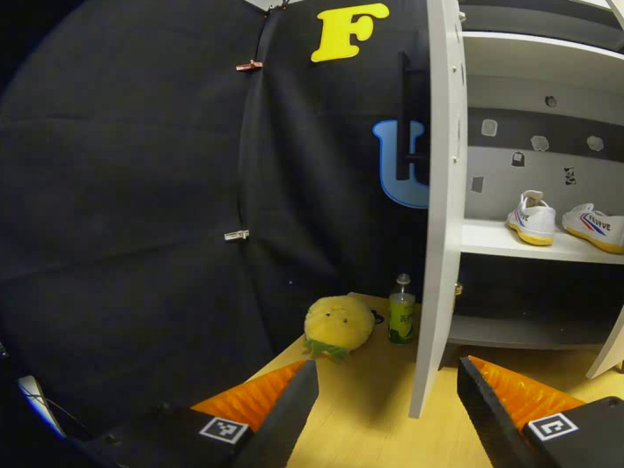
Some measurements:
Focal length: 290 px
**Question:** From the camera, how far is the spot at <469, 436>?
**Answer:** 29.0 centimeters

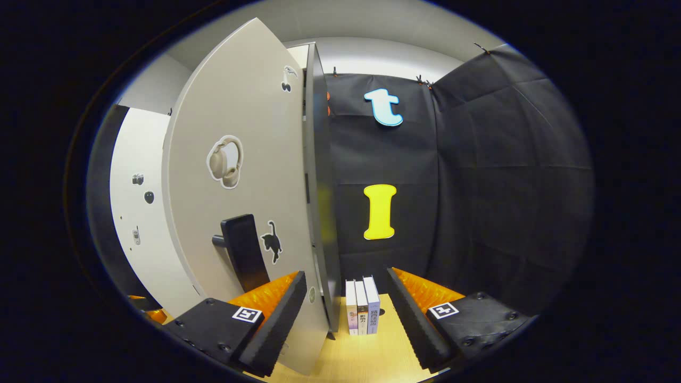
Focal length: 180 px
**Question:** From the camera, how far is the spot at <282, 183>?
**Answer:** 22.8 centimeters

